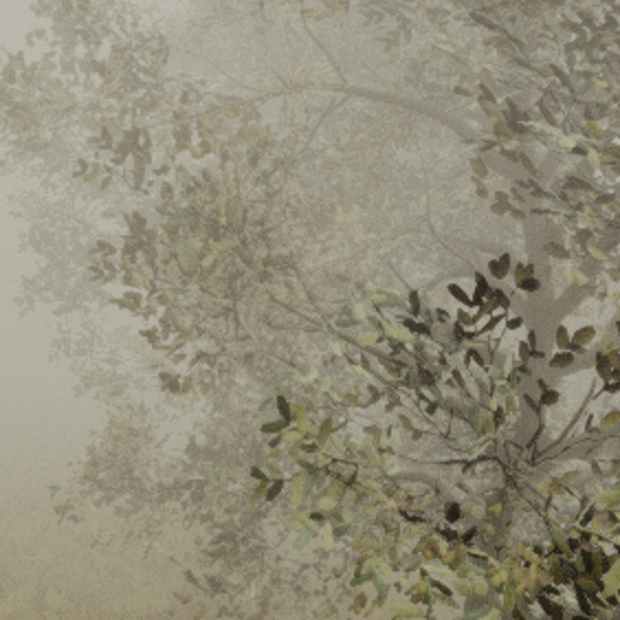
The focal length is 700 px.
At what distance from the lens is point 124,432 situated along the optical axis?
1240 centimetres

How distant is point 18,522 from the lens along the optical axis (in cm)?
1718

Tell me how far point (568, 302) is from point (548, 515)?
16.3ft

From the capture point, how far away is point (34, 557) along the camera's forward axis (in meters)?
14.1

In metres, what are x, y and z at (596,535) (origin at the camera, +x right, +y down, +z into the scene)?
(1.32, 1.02, 3.45)

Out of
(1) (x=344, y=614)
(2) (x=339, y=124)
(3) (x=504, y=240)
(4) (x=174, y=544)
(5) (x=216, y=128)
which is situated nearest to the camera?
(5) (x=216, y=128)

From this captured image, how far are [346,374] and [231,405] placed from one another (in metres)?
2.79

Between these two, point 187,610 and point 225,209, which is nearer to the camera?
point 225,209

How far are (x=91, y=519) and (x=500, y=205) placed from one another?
14346 millimetres

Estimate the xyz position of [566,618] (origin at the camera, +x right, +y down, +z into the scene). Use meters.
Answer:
(2.74, 3.26, 8.09)

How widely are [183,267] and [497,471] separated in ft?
13.9

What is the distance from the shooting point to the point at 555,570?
402 centimetres

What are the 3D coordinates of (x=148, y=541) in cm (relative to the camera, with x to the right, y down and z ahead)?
(-270, 376, 1204)

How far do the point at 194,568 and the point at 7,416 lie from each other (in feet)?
71.7

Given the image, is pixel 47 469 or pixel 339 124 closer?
pixel 339 124

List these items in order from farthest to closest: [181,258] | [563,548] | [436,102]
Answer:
[436,102], [181,258], [563,548]

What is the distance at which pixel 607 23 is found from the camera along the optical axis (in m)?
5.26

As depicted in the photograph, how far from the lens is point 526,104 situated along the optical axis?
8.55 metres

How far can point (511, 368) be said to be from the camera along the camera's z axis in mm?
3828

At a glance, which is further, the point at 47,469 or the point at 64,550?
the point at 47,469

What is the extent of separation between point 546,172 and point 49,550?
11.5 metres

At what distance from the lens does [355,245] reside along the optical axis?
42.6 ft
